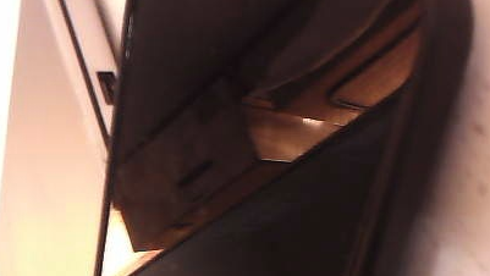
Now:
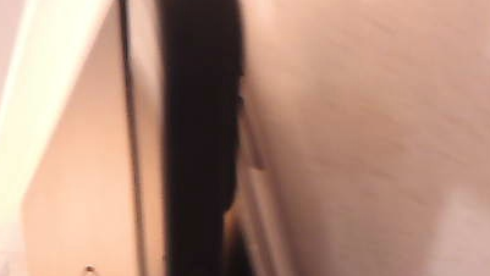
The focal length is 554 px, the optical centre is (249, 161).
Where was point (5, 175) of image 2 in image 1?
out of view
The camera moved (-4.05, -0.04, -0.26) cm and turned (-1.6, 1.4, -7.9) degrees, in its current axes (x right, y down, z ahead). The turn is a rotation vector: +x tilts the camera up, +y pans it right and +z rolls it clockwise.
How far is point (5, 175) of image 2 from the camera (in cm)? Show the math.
In image 1: out of view, so can't triangulate
Depth by eye ≈ 61.8 cm
